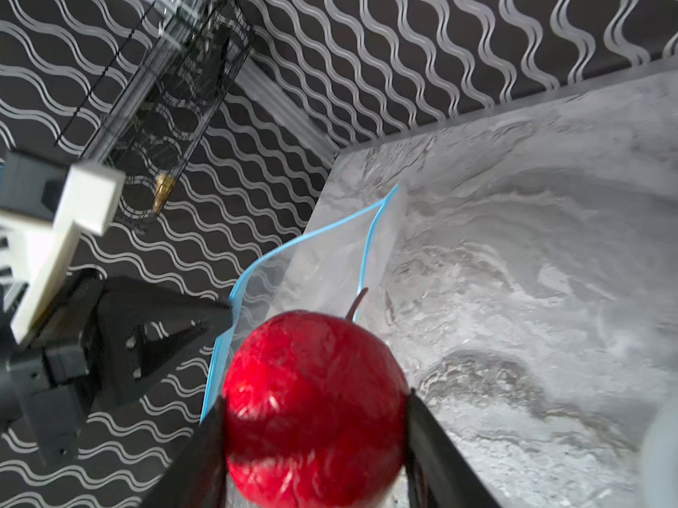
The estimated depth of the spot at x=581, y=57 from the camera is 385 mm.
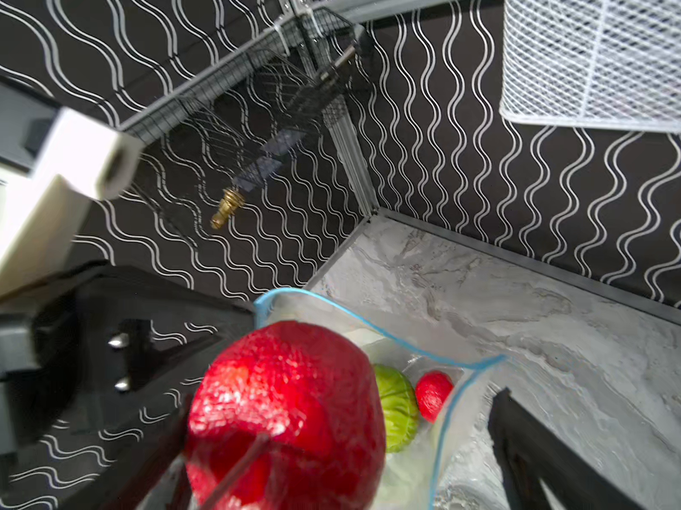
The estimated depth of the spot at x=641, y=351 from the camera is 355 mm.
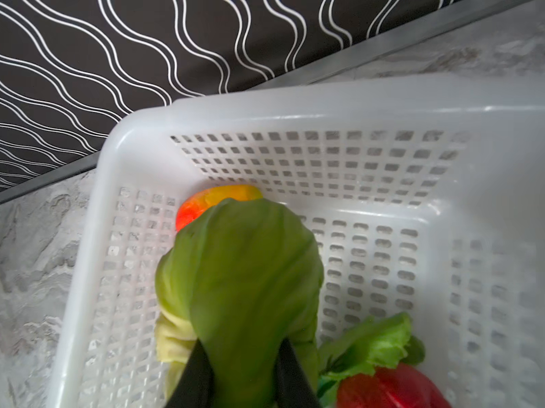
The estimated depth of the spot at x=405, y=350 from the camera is 159 mm.
